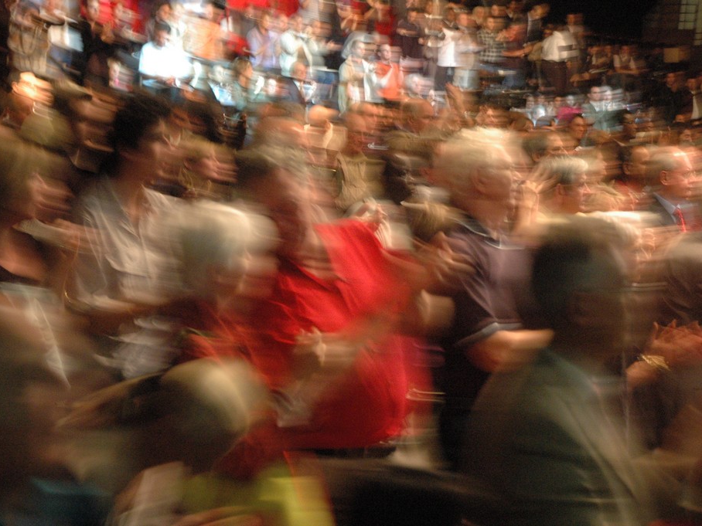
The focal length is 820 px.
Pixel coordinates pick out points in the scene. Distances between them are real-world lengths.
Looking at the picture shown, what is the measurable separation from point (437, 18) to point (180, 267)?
10606mm

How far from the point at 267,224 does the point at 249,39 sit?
27.7ft

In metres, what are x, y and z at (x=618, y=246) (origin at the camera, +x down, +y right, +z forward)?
(-0.03, 0.54, 1.65)

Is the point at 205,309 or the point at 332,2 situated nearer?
the point at 205,309

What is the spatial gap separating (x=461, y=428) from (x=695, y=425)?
66 cm

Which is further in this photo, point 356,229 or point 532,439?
point 356,229

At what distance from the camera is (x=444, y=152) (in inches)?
97.7

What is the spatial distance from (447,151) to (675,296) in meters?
1.13

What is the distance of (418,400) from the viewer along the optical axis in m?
2.47

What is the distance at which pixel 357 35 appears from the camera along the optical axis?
1077 centimetres

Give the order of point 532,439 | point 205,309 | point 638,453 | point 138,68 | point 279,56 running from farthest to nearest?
point 279,56 → point 138,68 → point 638,453 → point 205,309 → point 532,439

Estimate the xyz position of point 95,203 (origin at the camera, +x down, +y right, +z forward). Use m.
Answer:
(-0.19, -0.82, 2.65)

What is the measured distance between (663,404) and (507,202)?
0.84 metres

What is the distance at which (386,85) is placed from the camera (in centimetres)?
1045

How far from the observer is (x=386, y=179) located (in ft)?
15.7

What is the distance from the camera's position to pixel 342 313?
224cm

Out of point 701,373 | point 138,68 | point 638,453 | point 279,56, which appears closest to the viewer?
point 638,453

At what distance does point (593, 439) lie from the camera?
154 centimetres

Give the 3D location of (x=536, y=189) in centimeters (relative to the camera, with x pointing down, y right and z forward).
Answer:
(-28, 71, 310)

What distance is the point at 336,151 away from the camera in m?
5.47

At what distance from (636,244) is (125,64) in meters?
5.78

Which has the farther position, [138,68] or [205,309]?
[138,68]

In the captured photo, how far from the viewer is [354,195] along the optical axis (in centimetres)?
502
